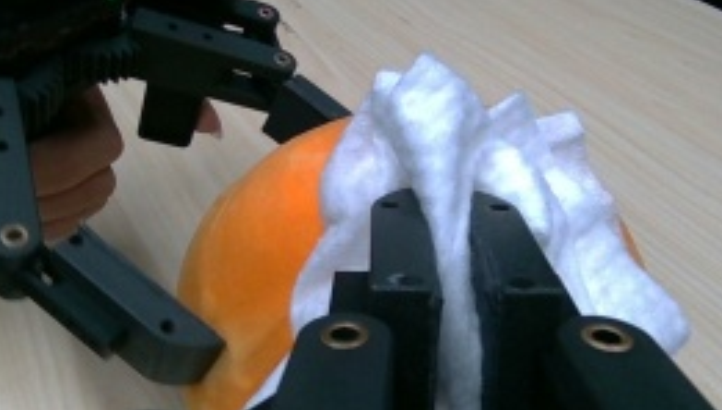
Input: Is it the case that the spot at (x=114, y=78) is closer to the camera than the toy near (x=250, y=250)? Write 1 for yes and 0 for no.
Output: 0
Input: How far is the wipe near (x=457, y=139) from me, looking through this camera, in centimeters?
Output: The wipe near (x=457, y=139) sits about 10.9 centimeters away.
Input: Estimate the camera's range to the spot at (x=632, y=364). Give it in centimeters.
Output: 6.2 centimeters from the camera.
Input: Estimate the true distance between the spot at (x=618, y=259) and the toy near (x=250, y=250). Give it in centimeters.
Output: About 7.4 centimeters apart.
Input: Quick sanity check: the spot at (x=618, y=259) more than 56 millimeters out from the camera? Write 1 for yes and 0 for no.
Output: 1
